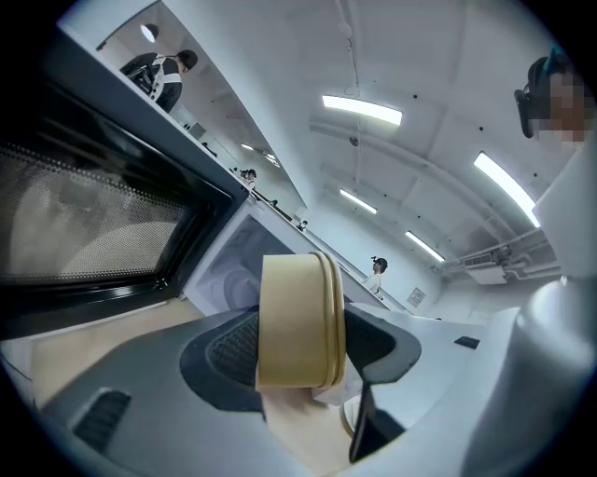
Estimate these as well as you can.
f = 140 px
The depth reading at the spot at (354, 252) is 15 feet.
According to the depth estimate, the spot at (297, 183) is 13 feet from the camera.
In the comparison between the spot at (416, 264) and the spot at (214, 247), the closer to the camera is the spot at (214, 247).
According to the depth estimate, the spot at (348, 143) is 9 feet from the camera.
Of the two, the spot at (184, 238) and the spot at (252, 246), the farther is the spot at (252, 246).
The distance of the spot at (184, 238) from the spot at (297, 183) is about 14 feet.
